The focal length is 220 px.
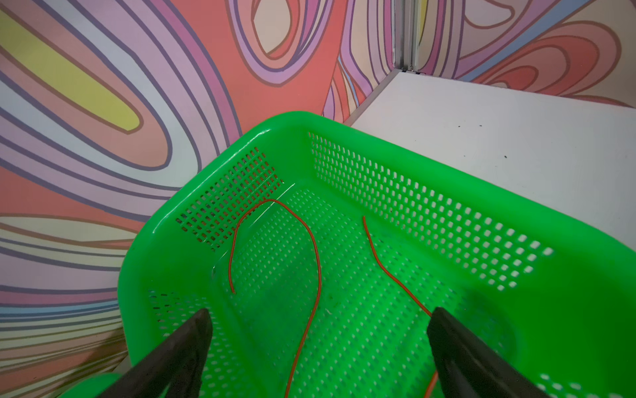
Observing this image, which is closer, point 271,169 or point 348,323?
point 348,323

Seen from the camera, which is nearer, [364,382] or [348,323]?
[364,382]

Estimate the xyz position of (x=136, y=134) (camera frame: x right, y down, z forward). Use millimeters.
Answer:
(-184, -57, 223)

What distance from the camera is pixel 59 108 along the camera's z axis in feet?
0.59

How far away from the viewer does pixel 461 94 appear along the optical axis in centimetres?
36.0

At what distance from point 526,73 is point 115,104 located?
56.8cm

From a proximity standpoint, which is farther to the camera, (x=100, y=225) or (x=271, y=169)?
(x=271, y=169)

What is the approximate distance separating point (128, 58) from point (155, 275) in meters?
0.20

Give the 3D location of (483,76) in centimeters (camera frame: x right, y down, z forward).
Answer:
(30.6, -20.7, 41.4)

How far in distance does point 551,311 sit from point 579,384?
40 millimetres

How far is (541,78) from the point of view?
0.36 meters

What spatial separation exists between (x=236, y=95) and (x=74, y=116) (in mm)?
146

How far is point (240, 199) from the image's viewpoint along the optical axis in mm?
306

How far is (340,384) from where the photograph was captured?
203 mm

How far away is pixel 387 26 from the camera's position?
417mm

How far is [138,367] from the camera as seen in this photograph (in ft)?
0.20

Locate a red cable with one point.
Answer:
(319, 272)

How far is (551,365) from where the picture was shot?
15.5 centimetres
